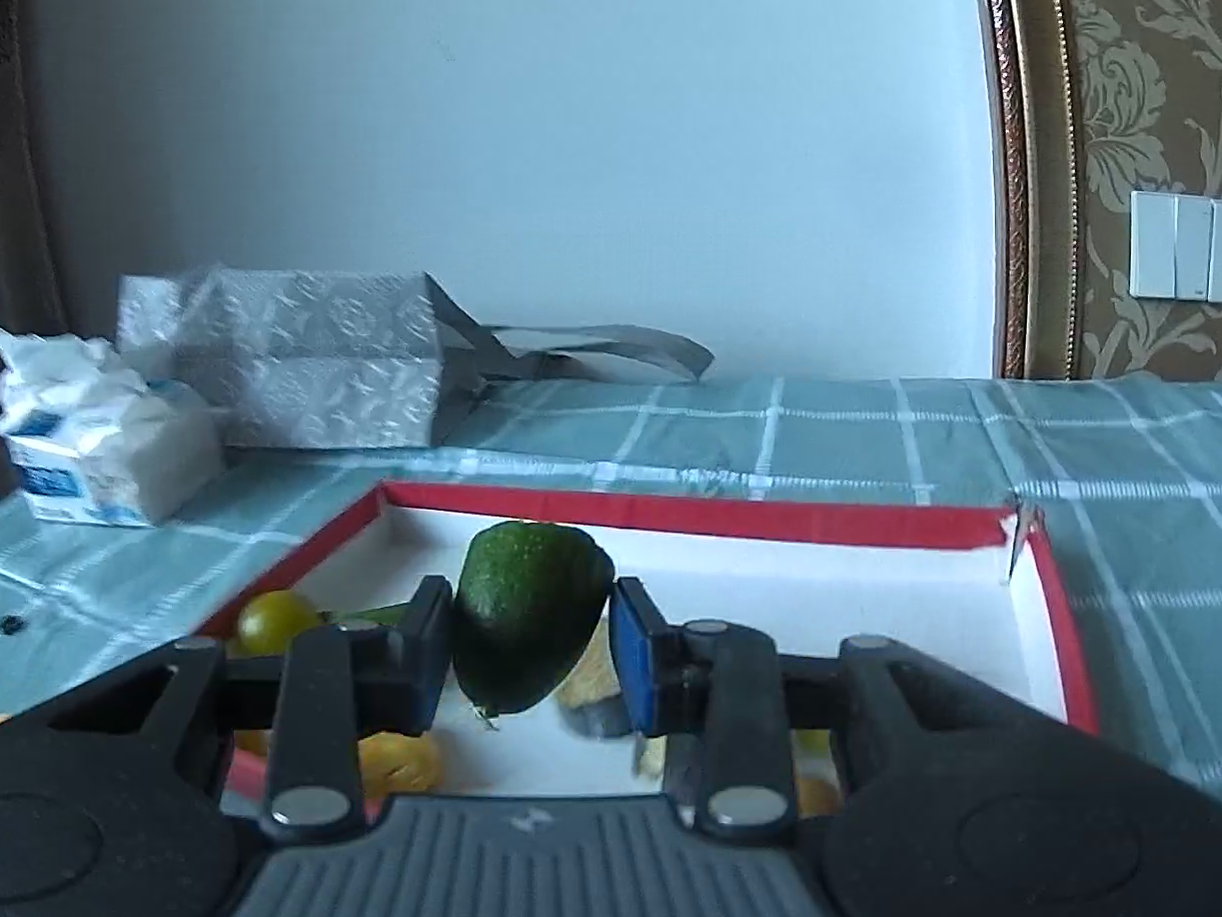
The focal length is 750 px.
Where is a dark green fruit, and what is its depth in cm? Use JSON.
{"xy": [535, 585], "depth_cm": 12.3}
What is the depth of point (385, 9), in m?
0.71
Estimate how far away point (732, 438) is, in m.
0.46
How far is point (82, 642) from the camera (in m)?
0.32
